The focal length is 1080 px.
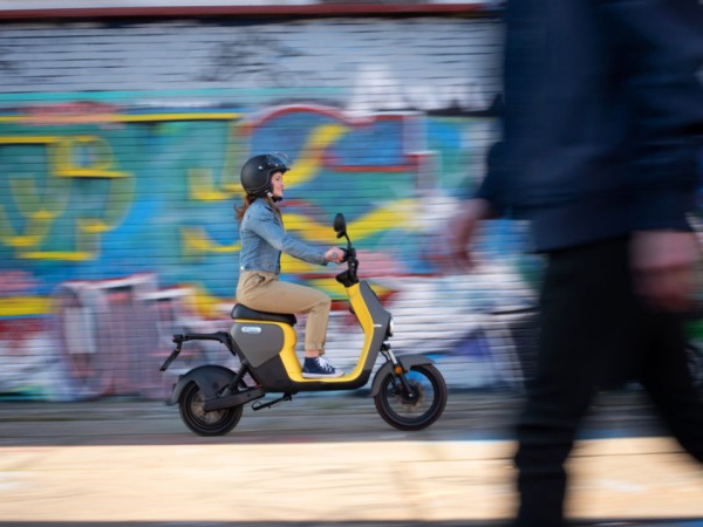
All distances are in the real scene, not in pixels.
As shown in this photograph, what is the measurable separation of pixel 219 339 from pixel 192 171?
91.5 inches

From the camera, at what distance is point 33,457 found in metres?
6.22

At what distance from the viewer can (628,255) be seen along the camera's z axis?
7.83 feet

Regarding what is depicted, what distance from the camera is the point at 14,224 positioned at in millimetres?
9082

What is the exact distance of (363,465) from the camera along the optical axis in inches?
226

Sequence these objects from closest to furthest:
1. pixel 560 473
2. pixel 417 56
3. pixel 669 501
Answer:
1. pixel 560 473
2. pixel 669 501
3. pixel 417 56

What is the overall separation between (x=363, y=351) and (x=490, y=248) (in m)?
2.35

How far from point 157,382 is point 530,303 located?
3.11 metres

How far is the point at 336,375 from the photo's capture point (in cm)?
708

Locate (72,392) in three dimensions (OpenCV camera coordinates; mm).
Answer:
(-2311, 1071, 9037)

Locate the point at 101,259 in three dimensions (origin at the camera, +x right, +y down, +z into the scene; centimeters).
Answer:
(-207, -3, 905)

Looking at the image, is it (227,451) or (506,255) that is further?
(506,255)

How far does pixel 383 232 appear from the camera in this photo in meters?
9.03

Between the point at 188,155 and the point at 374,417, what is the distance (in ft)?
9.02

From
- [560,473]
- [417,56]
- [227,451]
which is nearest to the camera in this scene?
[560,473]

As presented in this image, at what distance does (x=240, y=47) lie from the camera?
8935 millimetres

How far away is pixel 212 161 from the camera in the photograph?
8997 millimetres

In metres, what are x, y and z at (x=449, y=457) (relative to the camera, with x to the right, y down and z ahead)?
(0.53, 1.06, 5.90)

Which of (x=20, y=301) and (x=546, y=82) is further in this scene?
(x=20, y=301)

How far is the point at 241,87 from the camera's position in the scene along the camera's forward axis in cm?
894

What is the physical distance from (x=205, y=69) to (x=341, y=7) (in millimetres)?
1225

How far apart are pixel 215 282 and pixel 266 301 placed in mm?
2133
